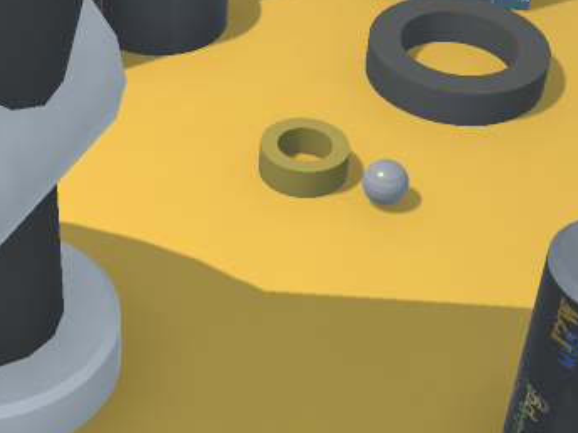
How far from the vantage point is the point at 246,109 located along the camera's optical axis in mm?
823

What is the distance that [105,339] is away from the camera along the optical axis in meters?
0.616

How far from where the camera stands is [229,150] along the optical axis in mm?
791

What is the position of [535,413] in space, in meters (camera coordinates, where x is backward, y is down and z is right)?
(-0.583, 0.085, 0.106)

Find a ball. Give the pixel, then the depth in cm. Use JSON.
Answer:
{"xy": [385, 182], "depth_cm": 74.2}

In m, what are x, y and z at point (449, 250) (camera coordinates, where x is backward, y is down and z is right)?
(-0.734, 0.019, 0.087)

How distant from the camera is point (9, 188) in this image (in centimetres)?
50.6

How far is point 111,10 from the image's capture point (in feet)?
2.792

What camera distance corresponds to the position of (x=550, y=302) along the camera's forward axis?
21.69 inches

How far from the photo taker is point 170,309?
684 millimetres

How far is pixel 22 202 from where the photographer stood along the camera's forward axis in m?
0.522
